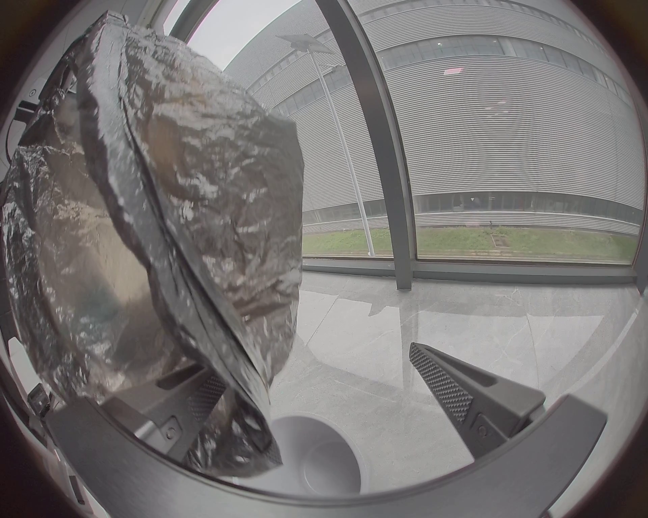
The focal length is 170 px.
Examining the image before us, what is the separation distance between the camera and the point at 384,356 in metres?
0.505

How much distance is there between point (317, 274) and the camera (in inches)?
41.18

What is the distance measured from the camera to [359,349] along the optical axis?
55.7 cm

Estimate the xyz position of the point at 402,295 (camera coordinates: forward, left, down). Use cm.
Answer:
(69.0, -32.9, 15.0)

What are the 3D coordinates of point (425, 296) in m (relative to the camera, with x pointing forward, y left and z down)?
(0.640, -0.409, 0.149)

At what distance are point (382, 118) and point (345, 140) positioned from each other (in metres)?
0.237

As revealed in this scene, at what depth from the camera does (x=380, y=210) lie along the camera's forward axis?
0.735 m

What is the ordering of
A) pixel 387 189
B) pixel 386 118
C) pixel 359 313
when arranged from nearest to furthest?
1. pixel 386 118
2. pixel 387 189
3. pixel 359 313

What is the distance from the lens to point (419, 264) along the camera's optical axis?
73.0cm

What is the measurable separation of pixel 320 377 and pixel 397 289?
1.553 feet

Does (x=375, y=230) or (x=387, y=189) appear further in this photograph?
(x=375, y=230)

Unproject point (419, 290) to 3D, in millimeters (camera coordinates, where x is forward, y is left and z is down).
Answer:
(675, -401, 131)

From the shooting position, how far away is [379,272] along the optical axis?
0.826 m

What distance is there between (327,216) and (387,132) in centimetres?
51.2

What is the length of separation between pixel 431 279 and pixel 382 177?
48.3 cm

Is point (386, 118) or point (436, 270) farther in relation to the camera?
point (436, 270)

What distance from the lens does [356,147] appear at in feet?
2.048

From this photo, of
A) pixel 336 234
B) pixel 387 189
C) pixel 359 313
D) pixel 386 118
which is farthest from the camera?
pixel 336 234

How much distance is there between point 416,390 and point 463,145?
756 millimetres

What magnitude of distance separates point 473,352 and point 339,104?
38.56 inches

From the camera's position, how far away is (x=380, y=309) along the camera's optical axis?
672 millimetres

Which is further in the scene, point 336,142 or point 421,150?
point 336,142

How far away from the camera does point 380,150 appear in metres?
0.474
